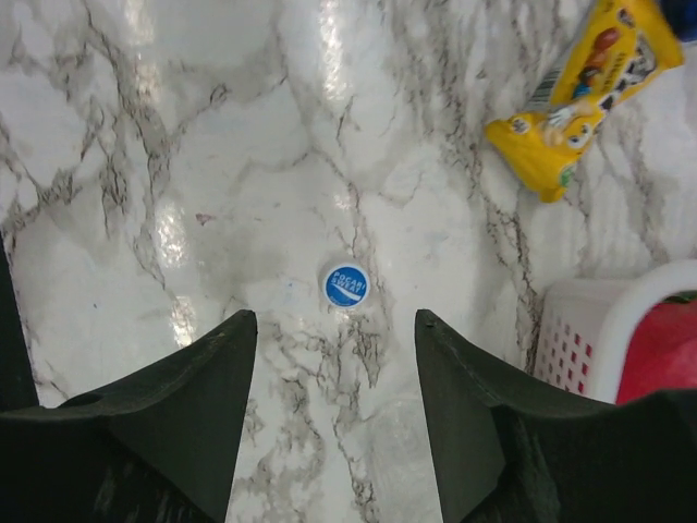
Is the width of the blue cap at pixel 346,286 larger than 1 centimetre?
yes
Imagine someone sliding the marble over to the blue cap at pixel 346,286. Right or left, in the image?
right
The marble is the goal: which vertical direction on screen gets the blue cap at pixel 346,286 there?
up
